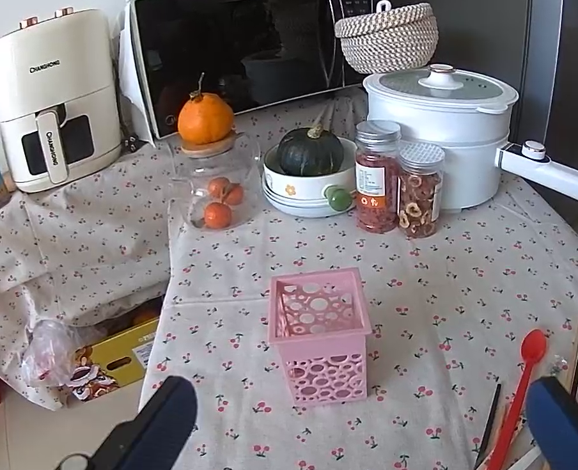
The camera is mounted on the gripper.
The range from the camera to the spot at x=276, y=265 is 20 inches.
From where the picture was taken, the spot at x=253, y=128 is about 29 inches away.
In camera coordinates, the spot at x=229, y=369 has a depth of 15 inches.
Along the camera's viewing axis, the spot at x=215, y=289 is 19 inches out.
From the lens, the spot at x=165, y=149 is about 27 inches away.
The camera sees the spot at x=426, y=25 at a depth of 21 inches.
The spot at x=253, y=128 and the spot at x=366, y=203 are 13 inches apart.
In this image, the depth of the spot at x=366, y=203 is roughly 21 inches.
